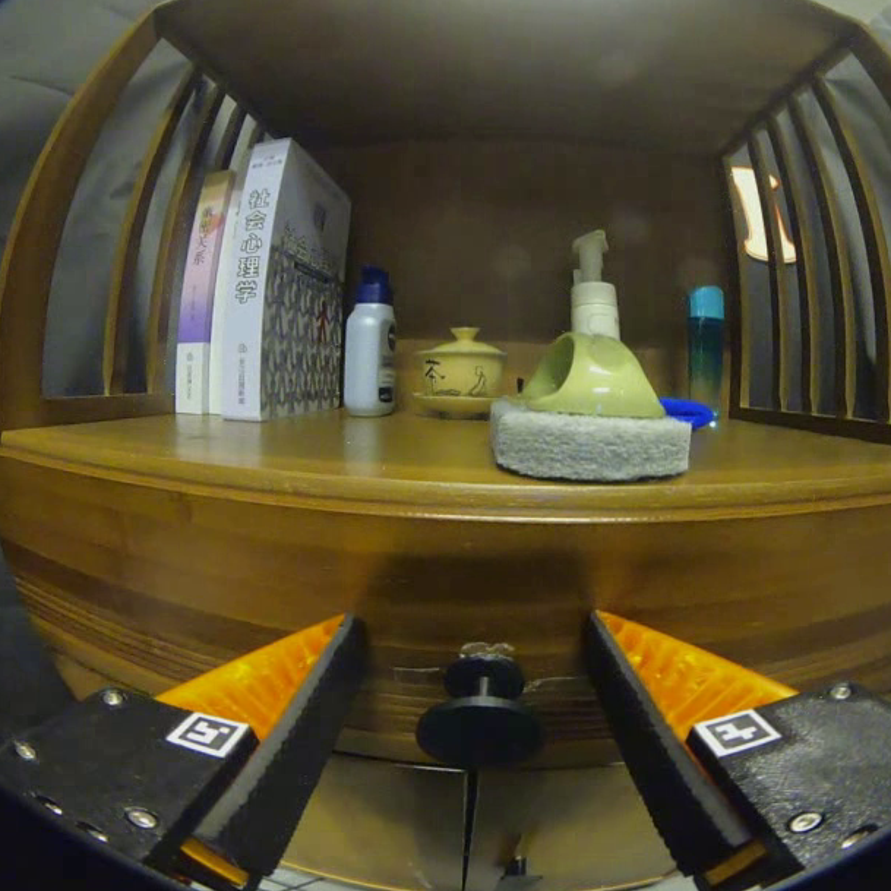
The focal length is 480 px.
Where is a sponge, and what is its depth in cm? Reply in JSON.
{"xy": [555, 445], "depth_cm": 15.7}
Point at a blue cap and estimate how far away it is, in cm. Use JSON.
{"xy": [704, 299], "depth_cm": 38.1}
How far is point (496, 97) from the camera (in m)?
0.377
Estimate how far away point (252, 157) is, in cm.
29.1
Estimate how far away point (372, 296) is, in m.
0.372
